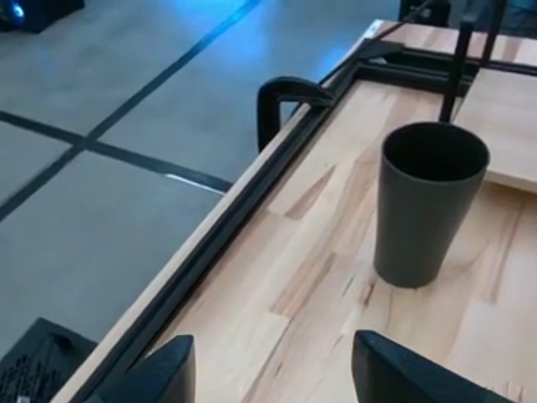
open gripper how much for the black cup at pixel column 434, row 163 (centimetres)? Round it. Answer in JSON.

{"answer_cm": 7}

